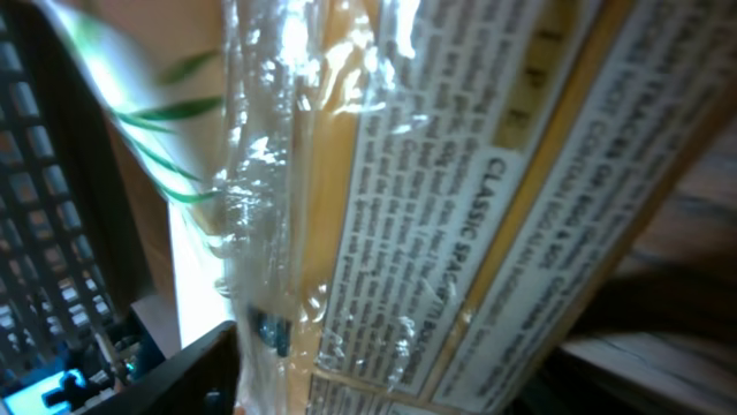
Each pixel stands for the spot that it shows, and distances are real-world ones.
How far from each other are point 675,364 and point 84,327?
49.4cm

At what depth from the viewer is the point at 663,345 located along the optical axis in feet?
0.23

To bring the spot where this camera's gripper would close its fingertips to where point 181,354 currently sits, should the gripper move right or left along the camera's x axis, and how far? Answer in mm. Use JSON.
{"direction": "left", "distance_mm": 36}

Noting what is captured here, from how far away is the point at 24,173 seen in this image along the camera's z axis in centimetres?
32.3

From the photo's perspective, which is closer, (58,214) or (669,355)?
(669,355)

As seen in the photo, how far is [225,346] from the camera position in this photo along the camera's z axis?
85 mm

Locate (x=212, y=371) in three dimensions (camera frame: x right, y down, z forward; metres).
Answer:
(-0.032, 0.035, 0.078)

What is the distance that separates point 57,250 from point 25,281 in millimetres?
35

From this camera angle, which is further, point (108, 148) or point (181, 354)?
point (108, 148)

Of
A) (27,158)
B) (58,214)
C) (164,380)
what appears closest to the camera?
(164,380)

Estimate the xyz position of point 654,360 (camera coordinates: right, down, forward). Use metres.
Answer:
(0.056, 0.030, 0.071)

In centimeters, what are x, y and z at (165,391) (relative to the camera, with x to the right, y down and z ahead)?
(-3.3, 3.1, 6.1)

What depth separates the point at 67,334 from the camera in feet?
1.25

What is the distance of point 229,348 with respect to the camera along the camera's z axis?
3.46 inches

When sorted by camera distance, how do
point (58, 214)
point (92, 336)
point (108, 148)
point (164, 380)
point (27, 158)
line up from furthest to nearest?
point (92, 336)
point (108, 148)
point (58, 214)
point (27, 158)
point (164, 380)

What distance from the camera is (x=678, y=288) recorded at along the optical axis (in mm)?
65

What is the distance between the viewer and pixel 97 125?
366 millimetres

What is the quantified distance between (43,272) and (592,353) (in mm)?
447

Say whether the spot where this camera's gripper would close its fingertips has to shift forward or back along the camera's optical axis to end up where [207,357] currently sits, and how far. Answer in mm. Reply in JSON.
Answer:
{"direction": "back", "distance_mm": 19}

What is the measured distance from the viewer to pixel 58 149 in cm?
34.1

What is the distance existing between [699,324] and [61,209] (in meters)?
0.45

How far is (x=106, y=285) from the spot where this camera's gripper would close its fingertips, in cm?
42.3

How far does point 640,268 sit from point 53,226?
1.463ft

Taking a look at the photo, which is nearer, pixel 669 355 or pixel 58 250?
pixel 669 355

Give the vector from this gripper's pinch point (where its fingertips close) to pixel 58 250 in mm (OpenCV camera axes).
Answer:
(-296, 8, 262)

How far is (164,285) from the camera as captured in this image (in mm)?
376
